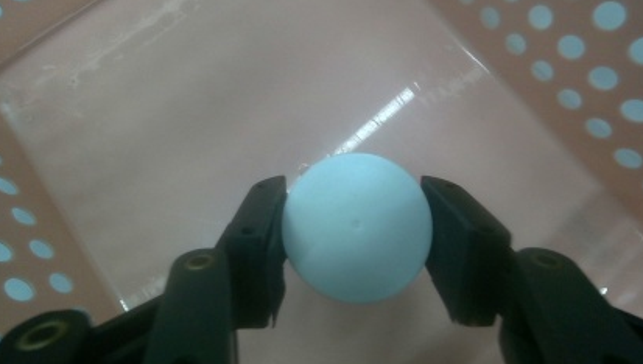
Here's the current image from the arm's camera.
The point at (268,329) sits 14.1 centimeters from the camera.
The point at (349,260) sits 7.6 centimeters from the camera.
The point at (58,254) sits 13.3 centimeters from the camera.
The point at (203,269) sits 6.4 centimeters from the camera.
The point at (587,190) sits 14.6 centimeters from the camera.
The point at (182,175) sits 15.3 centimeters from the camera.
